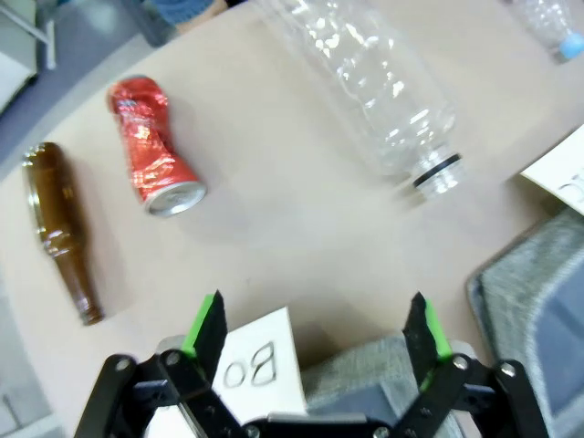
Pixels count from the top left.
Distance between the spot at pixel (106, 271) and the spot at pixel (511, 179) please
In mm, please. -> 379 millimetres
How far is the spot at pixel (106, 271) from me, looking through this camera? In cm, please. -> 26.3 centimetres
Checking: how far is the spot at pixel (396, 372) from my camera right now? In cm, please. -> 16.1 centimetres
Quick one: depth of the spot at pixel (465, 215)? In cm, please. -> 25.8 centimetres
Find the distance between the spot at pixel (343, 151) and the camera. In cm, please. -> 27.0 centimetres
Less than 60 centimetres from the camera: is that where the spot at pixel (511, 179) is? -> yes
